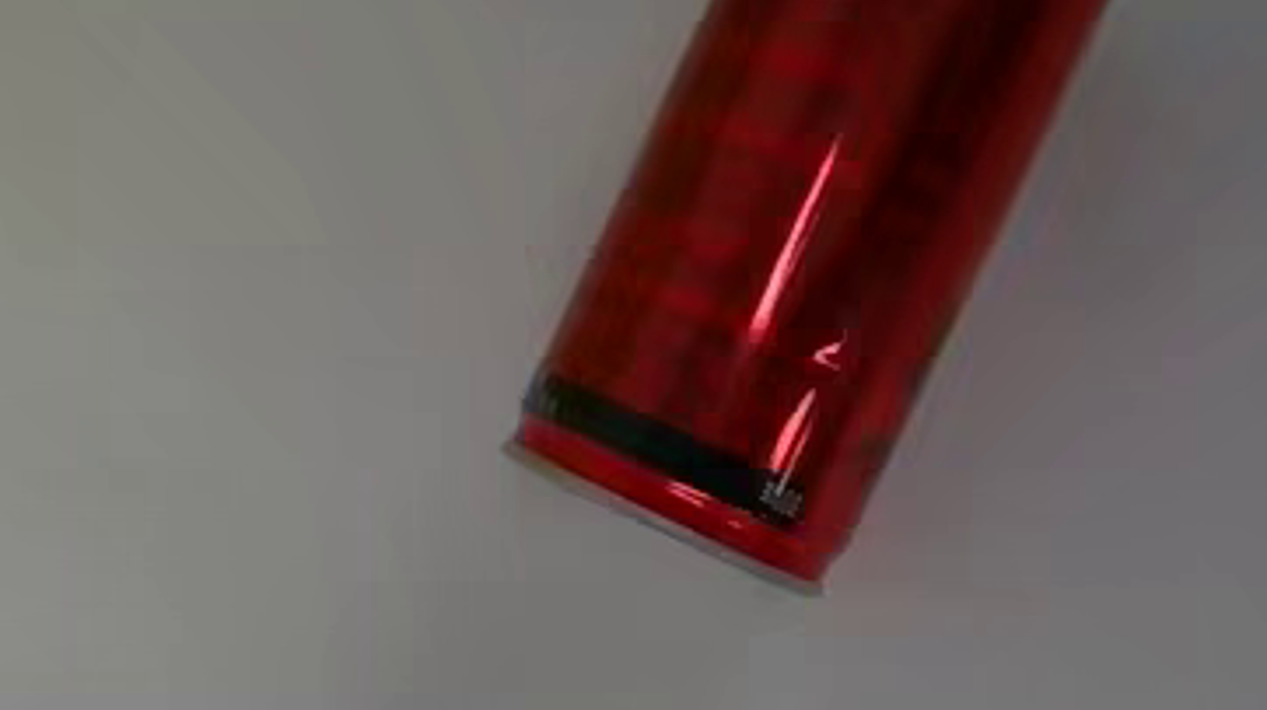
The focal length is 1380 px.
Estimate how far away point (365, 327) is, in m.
0.255
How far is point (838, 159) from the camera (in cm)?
18.0
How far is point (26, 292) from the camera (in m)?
0.289
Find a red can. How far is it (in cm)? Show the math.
Position in the image: (887, 43)
Edges: (668, 91), (992, 241)
Apparent span = √((992 − 668)² + (241 − 91)²) = 357 px
True span ≈ 5.0 cm
Distance = focal length × true span / apparent span = 1380 × 5.0 / 357 = 19.3 cm
